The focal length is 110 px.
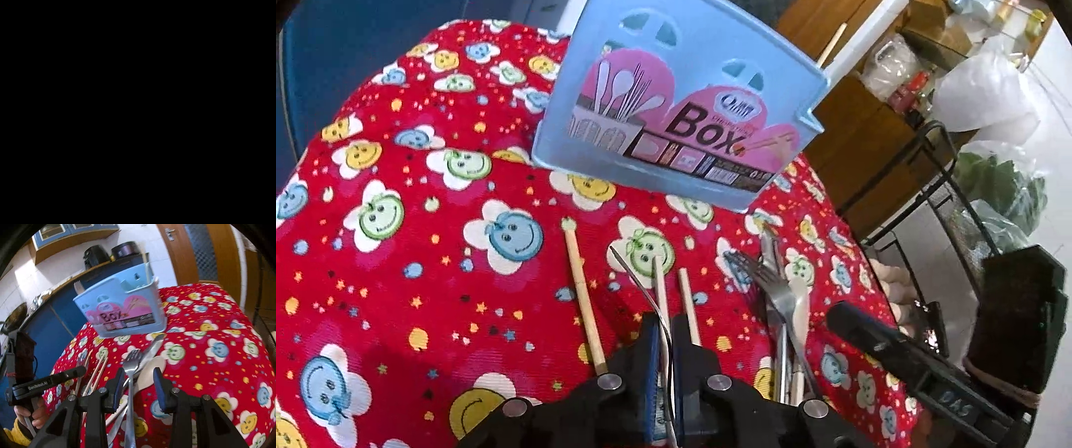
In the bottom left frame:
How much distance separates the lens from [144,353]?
182 mm

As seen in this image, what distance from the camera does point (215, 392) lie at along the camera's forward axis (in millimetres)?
94

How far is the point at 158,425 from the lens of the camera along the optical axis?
9.7 centimetres

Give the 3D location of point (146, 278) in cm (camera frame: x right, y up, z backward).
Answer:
(1.6, 13.7, -19.2)

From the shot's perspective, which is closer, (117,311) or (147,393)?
(147,393)

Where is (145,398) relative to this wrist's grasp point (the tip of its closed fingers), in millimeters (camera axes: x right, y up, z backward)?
(9, -38, 0)

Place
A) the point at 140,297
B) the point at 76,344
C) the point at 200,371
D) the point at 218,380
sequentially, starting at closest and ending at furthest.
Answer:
the point at 218,380, the point at 200,371, the point at 140,297, the point at 76,344

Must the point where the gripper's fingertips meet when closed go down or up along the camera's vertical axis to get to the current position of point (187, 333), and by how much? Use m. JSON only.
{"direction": "up", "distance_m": 0.054}

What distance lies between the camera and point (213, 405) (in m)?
0.054

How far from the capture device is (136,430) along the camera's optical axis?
0.101 m

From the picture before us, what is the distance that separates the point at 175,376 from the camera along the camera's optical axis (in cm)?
13.7

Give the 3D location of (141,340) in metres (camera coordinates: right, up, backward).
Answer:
(0.006, 0.006, -0.207)

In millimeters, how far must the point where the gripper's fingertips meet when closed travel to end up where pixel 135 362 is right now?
33

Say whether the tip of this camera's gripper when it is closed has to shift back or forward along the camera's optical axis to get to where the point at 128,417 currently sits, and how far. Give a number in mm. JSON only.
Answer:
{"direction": "back", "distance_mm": 19}

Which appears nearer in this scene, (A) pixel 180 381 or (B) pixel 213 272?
(A) pixel 180 381

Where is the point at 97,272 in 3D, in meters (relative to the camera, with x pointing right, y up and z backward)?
(-0.303, 0.530, -0.618)

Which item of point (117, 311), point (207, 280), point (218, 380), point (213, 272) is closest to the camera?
point (218, 380)

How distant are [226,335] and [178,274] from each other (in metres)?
1.261

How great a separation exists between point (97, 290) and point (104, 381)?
0.552ft

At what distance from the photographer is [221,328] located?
0.164m

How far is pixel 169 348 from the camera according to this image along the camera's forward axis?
0.169m

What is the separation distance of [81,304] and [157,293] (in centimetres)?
17.5

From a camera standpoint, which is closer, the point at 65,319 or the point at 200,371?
the point at 200,371

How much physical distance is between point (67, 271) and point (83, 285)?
0.614 metres

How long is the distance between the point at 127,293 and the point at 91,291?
7.5cm

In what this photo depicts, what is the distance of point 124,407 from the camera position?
0.129 metres
